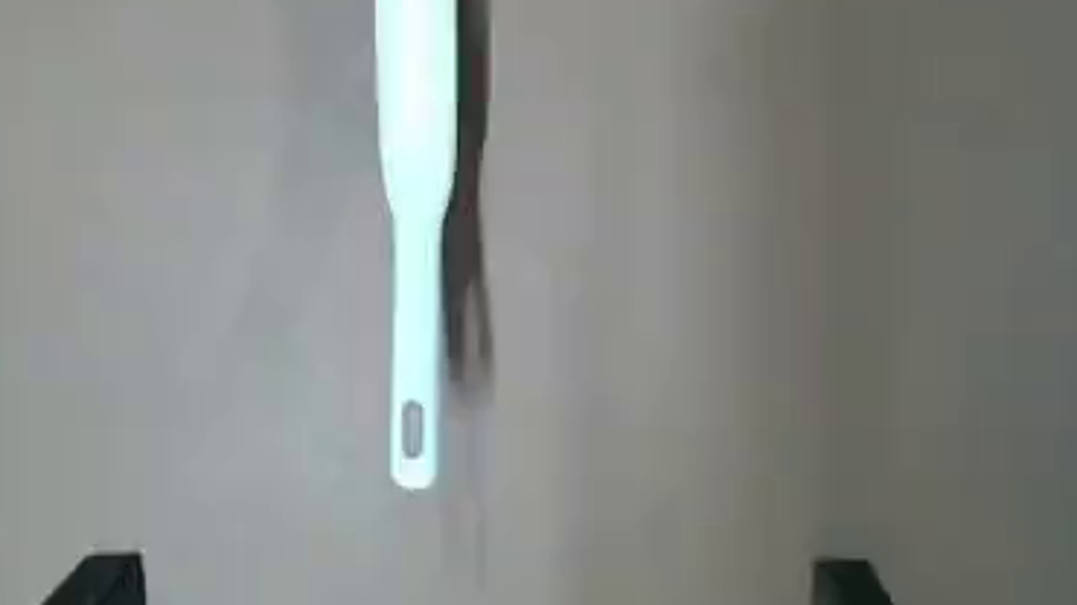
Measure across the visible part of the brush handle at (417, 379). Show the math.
Physical size ≈ 13.1 cm
Edges: (415, 490), (420, 219)
Apparent size = √((420 − 415)² + (490 − 219)²) = 271 px
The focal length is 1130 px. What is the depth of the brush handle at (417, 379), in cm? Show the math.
Depth = focal length × physical size / apparent size = 1130 × 13.1 / 271 = 54.6 cm
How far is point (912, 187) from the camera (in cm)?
59.8
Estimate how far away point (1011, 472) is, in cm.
61.6
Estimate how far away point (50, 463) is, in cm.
63.2
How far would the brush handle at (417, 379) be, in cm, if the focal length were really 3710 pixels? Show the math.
Depth = focal length × physical size / apparent size = 3710 × 13.1 / 271 = 179.3 cm
